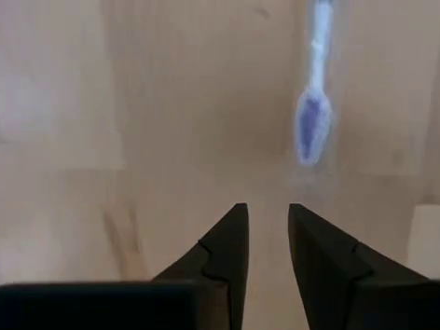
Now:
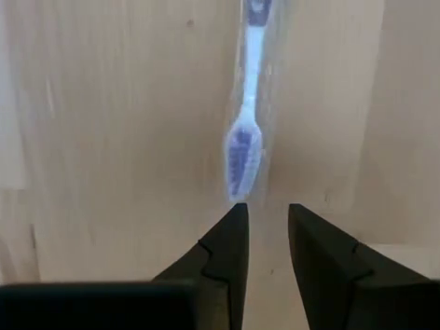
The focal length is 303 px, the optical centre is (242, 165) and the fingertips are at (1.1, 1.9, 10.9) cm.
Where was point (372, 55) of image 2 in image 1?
[437, 19]
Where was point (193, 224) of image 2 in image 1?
[269, 190]
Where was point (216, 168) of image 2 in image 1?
[289, 134]
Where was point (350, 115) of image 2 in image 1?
[415, 79]
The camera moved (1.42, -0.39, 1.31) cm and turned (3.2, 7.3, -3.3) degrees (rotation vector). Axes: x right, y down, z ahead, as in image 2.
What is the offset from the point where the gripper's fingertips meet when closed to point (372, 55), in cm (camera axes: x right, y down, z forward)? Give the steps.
Match in image 1: (437, 19)
Lens distortion: small, but there's too little parallax to triangulate reliably
Depth by eye ≈ 11.2 cm
Right of the camera = (x − centre x) × depth / focal length = (372 − 242) × 11.2 / 303 = 4.8 cm
Down from the camera = (y − centre y) × depth / focal length = (55 − 165) × 11.2 / 303 = -4.1 cm
Offset = (right, down, depth) − fingertips = (4.8, -4.1, 11.2) − (1.1, 1.9, 10.9) = (3.7, -6.0, 0.3) cm
Between the fingers? no
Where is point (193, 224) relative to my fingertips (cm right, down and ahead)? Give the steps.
Match in image 1: (269, 190)
Lens distortion: small
With the camera's turn undone = (269, 190) rotated by (-3.2, -7.3, 3.3) degrees = (228, 207)
Parallax in x = 228 − 193 = 35 px
Pixels from centre = 228 − 242 = -14 px
Depth = (focal length × move right − pixels from centre × move ahead) / parallax = (303 × 1.42 − (-14) × 1.31) / 35 = (430.26 − (-18.34)) / 35 = 448.6 / 35 = 12.8 cm
Right of the camera = (x − centre x) × depth / focal length = (193 − 242) × 12.8 / 303 = -2.1 cm
Down from the camera = (y − centre y) × depth / focal length = (224 − 165) × 12.8 / 303 = 2.5 cm
Offset = (right, down, depth) − fingertips = (-2.1, 2.5, 12.8) − (1.1, 1.9, 10.9) = (-3.2, 0.6, 1.9) cm
Between the fingers? no
